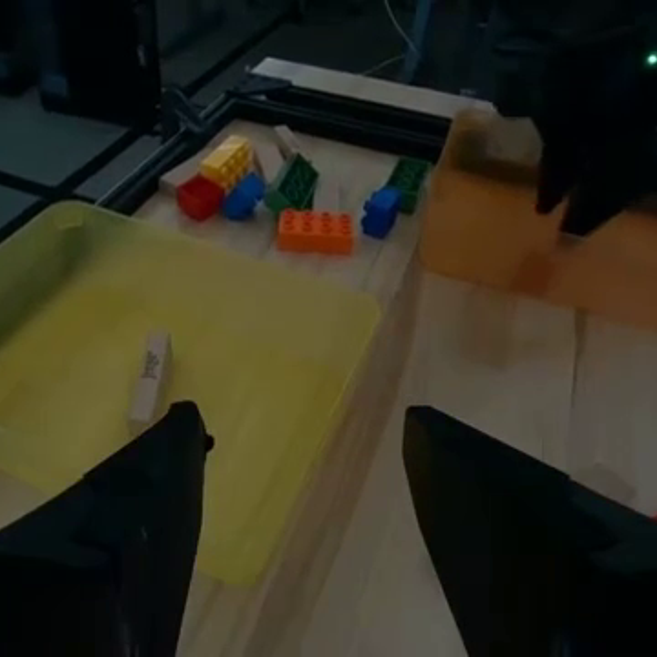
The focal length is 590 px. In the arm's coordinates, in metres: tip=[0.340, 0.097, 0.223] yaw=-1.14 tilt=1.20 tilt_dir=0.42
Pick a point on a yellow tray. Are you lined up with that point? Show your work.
Yellow tray: pixel (10, 362)
Going straight down, the gripper lands: below the picture
Error right in the picture ≈ -0.179 m
Error up in the picture ≈ 0.226 m
Picture right, in the arm's axes = (cos(yaw), sin(yaw)) = (cos(-1.14), sin(-1.14)) = (0.418, -0.909)
Picture up, in the arm's axes = (-sin(yaw), cos(yaw)) = (0.909, 0.418)
Move = error right × picture right + error up × picture up = -0.179 × (0.418, -0.909) + 0.226 × (0.909, 0.418) = (0.131, 0.257) m
Goal = tip + move = (0.340, 0.097) + (0.131, 0.257) = (0.471, 0.354) m
Length of the move = √(0.131² + 0.257²) = 0.288 m
Lined up (within 0.02 m)? 0.288 ≥ 0.02, so no
